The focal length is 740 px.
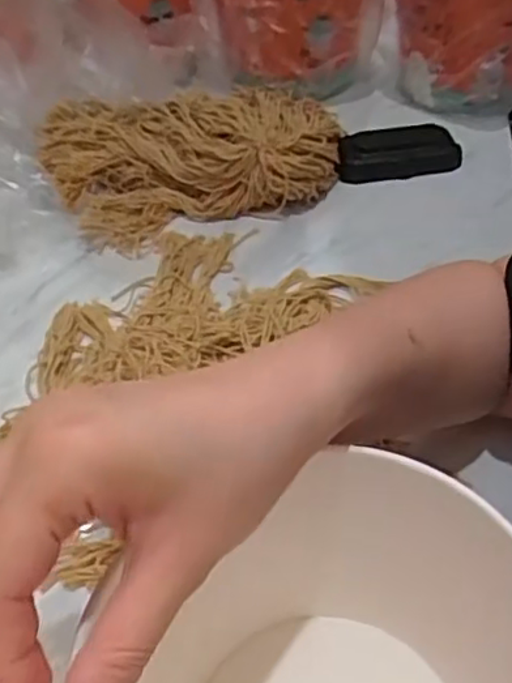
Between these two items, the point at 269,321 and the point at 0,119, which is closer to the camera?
the point at 269,321

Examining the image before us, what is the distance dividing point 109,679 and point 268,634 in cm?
17.0

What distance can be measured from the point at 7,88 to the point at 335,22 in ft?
0.946

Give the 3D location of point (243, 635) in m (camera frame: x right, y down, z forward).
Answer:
(-0.006, 0.146, 0.370)

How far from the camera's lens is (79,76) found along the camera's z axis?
657 mm

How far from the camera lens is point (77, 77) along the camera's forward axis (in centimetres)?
65.8

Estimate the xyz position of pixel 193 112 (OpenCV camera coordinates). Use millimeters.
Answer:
(-51, -189, 616)

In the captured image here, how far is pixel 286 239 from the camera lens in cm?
59.5

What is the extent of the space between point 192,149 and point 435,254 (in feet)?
0.702

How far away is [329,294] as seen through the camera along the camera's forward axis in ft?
1.754

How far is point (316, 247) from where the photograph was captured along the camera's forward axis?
1.897 ft

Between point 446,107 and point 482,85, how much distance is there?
0.039m

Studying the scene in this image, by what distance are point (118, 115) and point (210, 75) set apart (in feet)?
0.392

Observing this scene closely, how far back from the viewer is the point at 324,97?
0.726m

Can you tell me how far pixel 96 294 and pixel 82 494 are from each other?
36.9 cm

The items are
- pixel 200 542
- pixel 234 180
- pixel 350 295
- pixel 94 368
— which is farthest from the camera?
pixel 234 180

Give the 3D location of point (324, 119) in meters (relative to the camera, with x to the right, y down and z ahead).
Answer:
(0.060, -0.193, 0.640)

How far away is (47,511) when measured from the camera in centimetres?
21.1

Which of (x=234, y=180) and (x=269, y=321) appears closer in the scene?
(x=269, y=321)

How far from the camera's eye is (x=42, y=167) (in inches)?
24.18

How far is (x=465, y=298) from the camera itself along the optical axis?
37.9 centimetres

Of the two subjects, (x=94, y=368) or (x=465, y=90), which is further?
(x=465, y=90)

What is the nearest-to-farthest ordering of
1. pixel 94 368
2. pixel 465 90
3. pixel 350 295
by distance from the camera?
pixel 94 368, pixel 350 295, pixel 465 90
